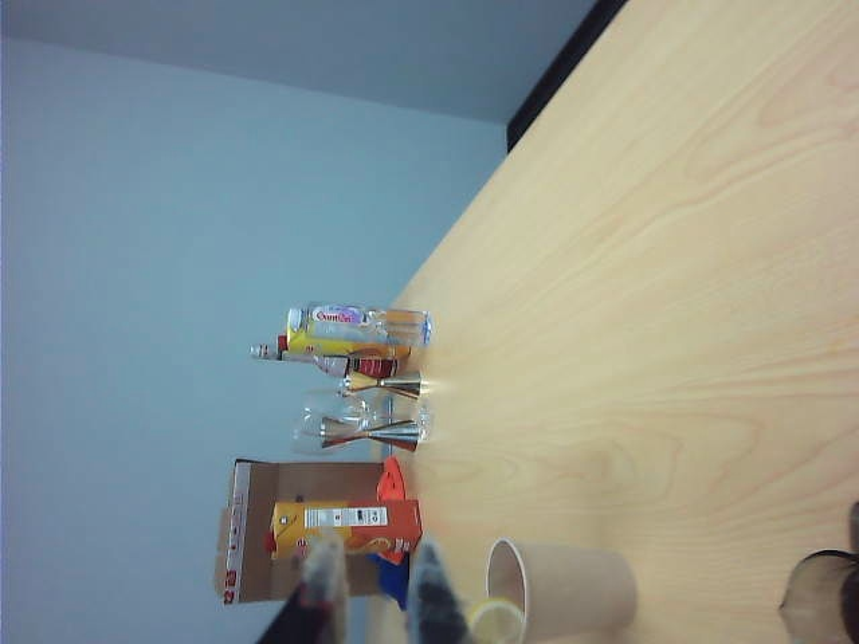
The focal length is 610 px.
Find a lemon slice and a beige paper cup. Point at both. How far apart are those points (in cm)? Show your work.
Lemon slice: pixel (497, 620), depth ≈ 45.6 cm
Beige paper cup: pixel (571, 589), depth ≈ 43.2 cm
Difference in the image plane ≈ 6.0 cm
Depth difference = 45.6 − 43.2 = 2.4 cm
Distance = √(difference in the image plane² + depth difference²) = √(6.0² + 2.4²) = 6.5 cm
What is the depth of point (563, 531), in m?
0.56
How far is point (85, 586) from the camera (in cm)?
162.5
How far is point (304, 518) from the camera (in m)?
0.95
